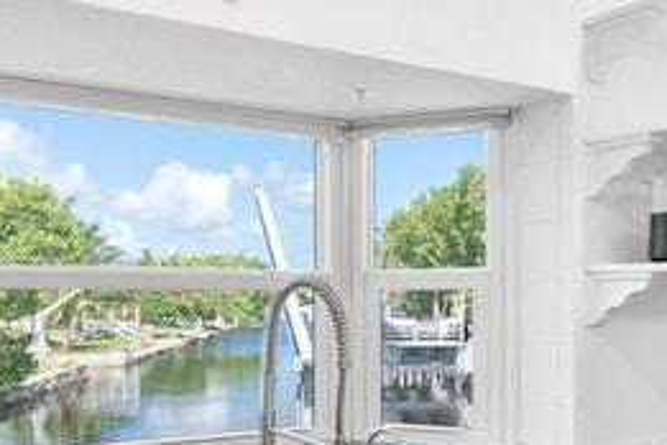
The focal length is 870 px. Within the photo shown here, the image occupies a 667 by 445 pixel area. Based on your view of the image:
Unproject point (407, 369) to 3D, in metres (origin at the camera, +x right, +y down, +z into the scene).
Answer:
(0.20, 0.40, 2.33)

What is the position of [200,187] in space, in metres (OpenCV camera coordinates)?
(-0.34, -0.08, 2.19)

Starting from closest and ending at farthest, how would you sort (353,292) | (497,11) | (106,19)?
(106,19), (497,11), (353,292)

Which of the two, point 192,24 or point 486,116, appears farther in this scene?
point 486,116

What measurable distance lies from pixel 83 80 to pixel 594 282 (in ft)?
4.14

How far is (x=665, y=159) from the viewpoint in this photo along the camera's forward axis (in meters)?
2.20

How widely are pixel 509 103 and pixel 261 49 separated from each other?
75 cm

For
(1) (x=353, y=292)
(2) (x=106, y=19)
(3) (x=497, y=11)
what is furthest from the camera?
(1) (x=353, y=292)

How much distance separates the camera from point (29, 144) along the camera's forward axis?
6.43ft

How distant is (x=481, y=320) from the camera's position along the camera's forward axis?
2259 millimetres

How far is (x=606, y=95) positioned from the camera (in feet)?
7.07

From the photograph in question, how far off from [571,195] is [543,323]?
0.31m

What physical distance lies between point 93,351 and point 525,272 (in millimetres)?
1063

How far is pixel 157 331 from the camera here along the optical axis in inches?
83.4

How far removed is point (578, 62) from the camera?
209cm

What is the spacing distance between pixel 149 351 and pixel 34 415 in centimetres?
31

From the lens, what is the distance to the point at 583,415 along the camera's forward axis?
2.06 metres

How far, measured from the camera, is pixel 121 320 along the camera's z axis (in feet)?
6.78

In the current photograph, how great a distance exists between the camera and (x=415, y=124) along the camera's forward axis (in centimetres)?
231

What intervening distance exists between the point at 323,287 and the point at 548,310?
2.60ft

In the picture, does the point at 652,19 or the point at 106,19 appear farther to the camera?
the point at 652,19

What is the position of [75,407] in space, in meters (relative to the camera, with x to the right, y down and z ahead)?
(-0.60, 0.43, 2.00)

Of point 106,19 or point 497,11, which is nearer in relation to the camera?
point 106,19
